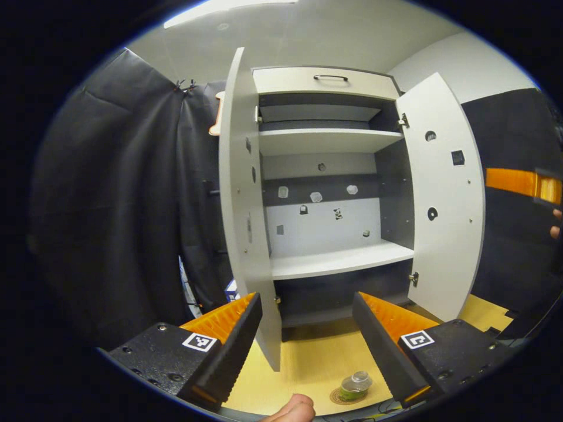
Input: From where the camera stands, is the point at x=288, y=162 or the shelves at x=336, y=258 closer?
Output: Of the point at x=288, y=162 and the shelves at x=336, y=258, the one in front from the camera's view is the shelves at x=336, y=258.
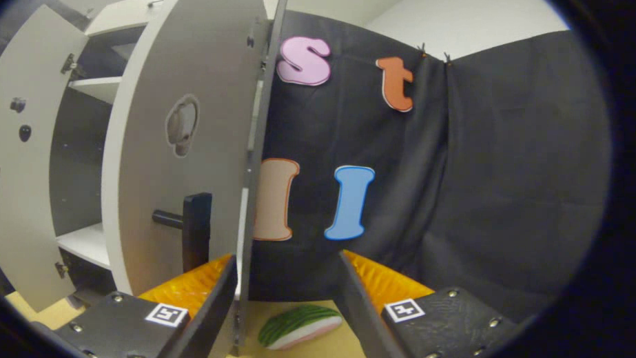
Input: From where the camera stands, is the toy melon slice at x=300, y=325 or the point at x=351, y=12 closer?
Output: Of the toy melon slice at x=300, y=325 and the point at x=351, y=12, the one in front from the camera's view is the toy melon slice at x=300, y=325.
